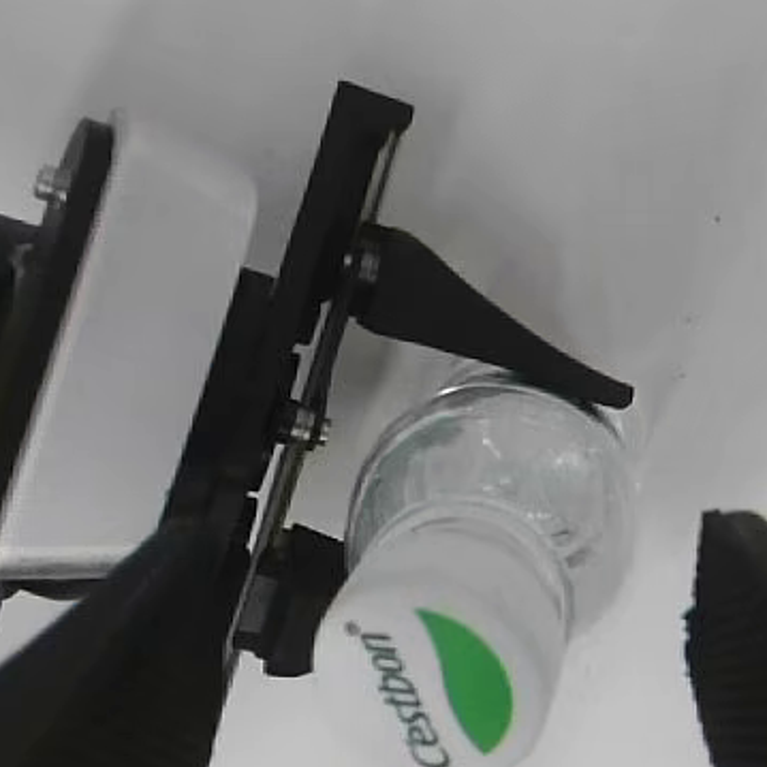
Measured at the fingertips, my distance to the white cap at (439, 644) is 1.4 cm.
